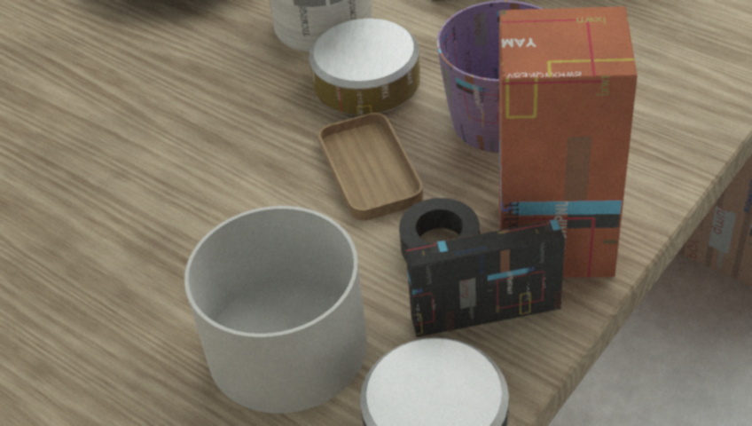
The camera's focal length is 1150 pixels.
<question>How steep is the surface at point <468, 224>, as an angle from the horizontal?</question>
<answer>0 deg</answer>
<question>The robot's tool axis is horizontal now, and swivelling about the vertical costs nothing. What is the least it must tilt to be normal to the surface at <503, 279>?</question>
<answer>0 deg</answer>
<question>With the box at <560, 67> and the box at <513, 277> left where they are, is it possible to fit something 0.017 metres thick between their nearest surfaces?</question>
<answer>no</answer>
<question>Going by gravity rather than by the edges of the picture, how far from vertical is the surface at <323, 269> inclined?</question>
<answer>0 deg</answer>
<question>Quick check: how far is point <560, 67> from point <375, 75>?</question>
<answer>0.243 metres</answer>
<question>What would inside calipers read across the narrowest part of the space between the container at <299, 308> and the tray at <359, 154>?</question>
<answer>0.066 metres</answer>
